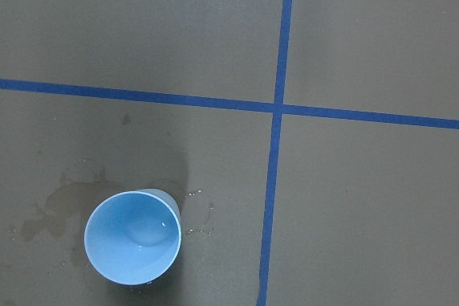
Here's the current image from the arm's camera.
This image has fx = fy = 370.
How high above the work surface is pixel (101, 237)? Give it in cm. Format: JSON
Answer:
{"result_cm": 5.8}
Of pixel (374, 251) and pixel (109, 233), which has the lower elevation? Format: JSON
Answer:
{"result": "pixel (374, 251)"}
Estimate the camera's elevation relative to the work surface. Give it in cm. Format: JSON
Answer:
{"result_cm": 39.4}
